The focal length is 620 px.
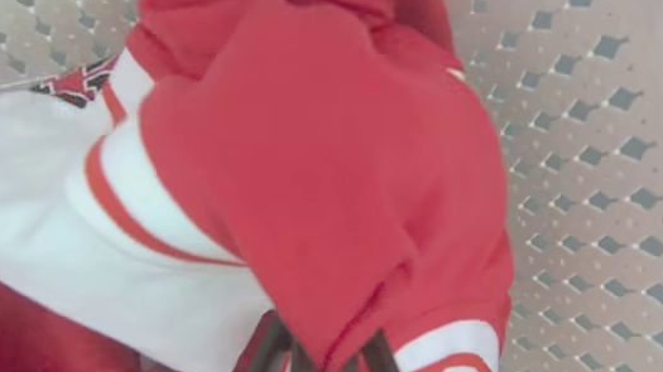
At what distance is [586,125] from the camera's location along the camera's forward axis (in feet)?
0.56

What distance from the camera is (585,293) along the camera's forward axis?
17.9 cm

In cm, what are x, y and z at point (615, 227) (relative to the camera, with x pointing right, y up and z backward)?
(7.7, -1.1, -16.8)

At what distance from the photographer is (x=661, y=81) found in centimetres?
15.0

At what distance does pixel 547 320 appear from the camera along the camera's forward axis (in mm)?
193

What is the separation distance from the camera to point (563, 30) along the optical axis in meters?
0.17

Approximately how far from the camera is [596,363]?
17.6cm

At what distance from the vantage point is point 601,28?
159 millimetres

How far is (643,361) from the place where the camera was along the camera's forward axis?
162 mm

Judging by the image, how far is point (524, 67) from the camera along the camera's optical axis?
0.18 meters

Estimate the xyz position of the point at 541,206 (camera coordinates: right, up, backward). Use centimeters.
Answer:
(6.4, -0.6, -19.0)
